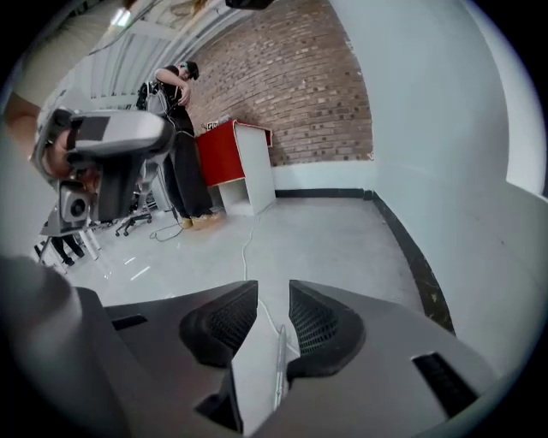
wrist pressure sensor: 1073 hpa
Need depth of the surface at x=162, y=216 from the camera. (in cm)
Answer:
149.4cm.
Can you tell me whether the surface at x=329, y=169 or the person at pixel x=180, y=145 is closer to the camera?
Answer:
The person at pixel x=180, y=145.
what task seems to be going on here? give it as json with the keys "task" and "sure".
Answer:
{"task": "someone seems to be holding up a hand-held gripper device, but no clear handling task is visible", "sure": false}
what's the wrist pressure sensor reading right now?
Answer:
the wrist pressure sensor reads 1073 hpa.
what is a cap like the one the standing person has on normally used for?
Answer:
it's normally worn on the head to keep the sun off or just for style.
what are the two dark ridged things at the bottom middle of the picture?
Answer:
they look like the two fingers of the gripper.
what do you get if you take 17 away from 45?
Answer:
28
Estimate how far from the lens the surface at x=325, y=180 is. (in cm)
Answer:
115.1cm.
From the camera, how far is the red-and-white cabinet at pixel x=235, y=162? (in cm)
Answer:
83.2cm.
